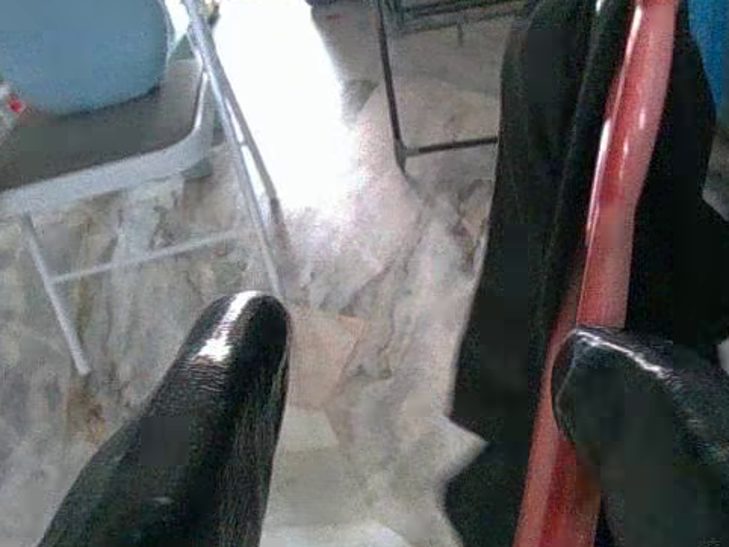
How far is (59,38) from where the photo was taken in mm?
1021

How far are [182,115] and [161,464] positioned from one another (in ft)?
3.31

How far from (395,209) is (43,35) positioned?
0.72 meters

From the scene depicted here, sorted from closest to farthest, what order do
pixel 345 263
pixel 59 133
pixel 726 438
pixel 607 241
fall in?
pixel 726 438, pixel 607 241, pixel 59 133, pixel 345 263

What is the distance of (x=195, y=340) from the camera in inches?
3.24

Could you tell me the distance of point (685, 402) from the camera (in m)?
0.07

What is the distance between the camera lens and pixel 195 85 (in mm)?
1073

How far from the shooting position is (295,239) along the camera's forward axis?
1.37 metres

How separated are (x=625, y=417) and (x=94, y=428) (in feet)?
3.88

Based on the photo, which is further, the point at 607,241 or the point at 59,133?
the point at 59,133

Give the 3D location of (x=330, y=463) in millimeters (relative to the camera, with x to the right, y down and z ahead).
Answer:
(-53, 299, 974)

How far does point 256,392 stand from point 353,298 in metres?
1.13

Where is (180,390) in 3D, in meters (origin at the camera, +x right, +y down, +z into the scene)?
(-0.021, 0.013, 0.071)

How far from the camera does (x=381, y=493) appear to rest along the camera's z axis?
0.93 metres

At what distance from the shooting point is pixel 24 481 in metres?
1.07

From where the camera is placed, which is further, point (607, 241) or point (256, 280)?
point (256, 280)

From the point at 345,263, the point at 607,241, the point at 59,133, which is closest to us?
the point at 607,241

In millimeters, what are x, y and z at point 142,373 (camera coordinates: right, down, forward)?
(-415, 189, 1178)

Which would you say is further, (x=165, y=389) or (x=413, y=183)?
(x=413, y=183)

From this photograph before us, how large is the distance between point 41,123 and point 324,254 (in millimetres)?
562

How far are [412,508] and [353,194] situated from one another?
768 millimetres

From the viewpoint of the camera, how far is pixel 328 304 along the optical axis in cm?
121.0

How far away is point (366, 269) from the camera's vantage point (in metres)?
1.26
